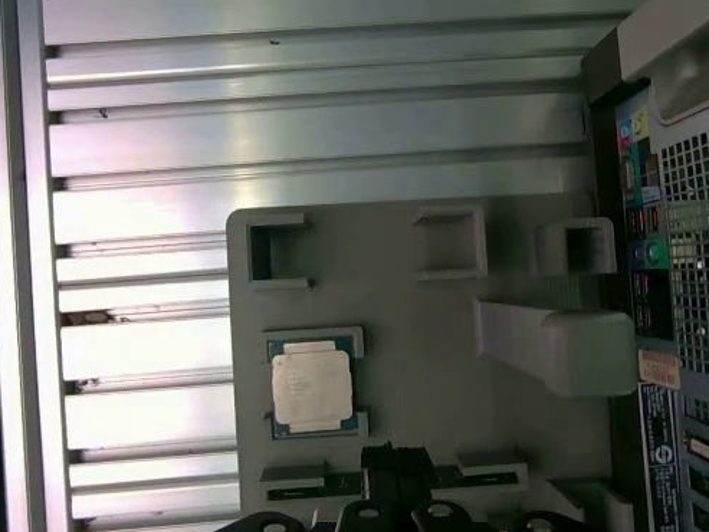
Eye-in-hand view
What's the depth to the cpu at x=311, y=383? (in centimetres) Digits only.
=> 31.4
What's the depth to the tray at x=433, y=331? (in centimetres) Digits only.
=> 33.1
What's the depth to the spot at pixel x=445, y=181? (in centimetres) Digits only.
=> 33.8
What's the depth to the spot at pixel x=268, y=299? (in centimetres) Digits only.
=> 32.9
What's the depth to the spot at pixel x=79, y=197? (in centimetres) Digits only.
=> 33.3
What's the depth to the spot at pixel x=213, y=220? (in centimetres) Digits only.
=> 33.5
